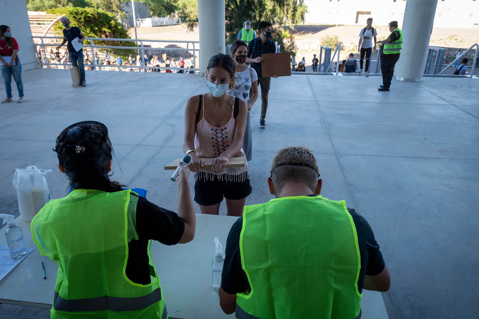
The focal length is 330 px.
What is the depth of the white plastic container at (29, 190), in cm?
200.2
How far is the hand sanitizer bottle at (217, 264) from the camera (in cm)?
159.0
